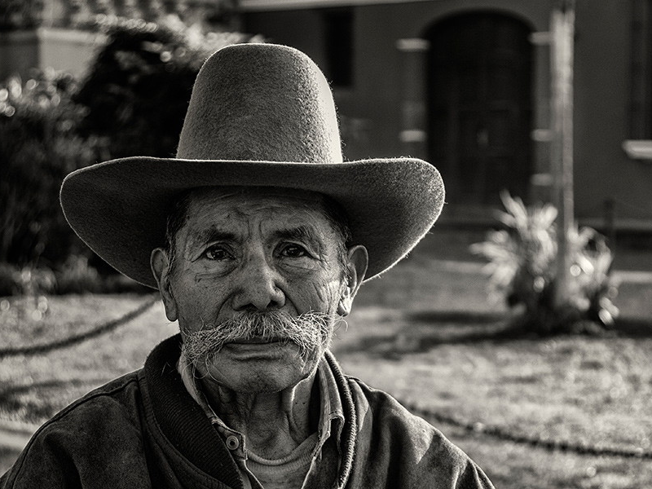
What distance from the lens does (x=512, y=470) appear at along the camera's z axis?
194 inches

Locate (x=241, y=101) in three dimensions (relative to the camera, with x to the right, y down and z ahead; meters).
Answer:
(-0.15, -0.26, 2.06)

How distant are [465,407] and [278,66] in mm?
4294

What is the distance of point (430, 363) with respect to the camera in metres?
7.40

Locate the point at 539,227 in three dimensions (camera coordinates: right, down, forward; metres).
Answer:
(1.69, -0.13, 8.69)

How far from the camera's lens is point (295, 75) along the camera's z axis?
6.88 ft

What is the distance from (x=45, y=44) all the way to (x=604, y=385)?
10.6m

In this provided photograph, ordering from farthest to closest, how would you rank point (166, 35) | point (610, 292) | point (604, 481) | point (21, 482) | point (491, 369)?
1. point (166, 35)
2. point (610, 292)
3. point (491, 369)
4. point (604, 481)
5. point (21, 482)

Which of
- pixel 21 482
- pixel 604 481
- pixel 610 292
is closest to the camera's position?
pixel 21 482

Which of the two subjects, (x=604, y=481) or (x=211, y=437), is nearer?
(x=211, y=437)

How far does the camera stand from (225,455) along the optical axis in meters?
1.96

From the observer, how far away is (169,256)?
85.0 inches

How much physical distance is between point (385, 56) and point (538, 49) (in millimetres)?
2410

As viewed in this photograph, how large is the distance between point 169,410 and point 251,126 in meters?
0.53

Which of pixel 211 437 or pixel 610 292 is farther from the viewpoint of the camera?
pixel 610 292

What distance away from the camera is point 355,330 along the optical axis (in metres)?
8.51

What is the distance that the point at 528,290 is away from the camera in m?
8.46

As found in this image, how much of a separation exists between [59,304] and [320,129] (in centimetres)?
788

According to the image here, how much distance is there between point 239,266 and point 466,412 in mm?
4140

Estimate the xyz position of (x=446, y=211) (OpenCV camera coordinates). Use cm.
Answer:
(173, -48, 1596)

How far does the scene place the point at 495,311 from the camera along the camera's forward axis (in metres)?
9.36

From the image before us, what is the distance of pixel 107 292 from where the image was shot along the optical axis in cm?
1034

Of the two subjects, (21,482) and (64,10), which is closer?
(21,482)
